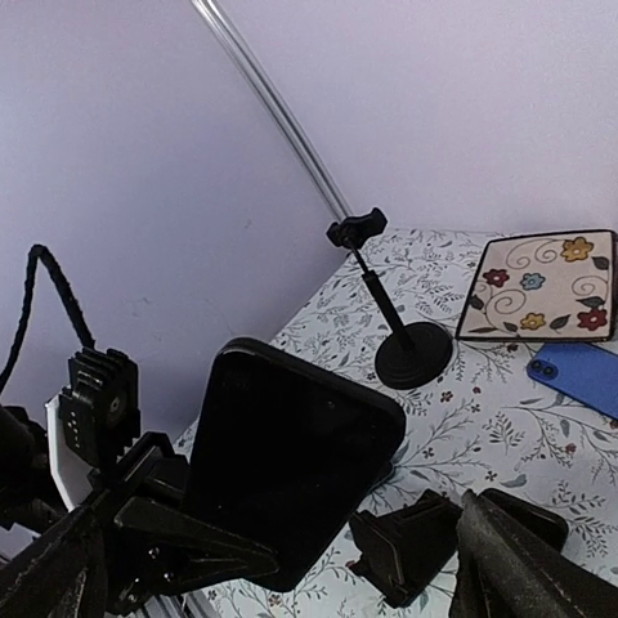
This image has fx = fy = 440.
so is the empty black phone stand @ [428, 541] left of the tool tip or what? no
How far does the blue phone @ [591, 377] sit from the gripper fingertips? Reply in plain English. 44.8 centimetres in a straight line.
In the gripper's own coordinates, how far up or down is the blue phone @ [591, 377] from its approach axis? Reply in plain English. The gripper should go 14.5 centimetres down.
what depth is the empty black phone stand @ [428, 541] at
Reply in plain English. 35.2 centimetres.
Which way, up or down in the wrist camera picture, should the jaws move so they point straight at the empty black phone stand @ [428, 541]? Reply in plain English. Nudge it down.
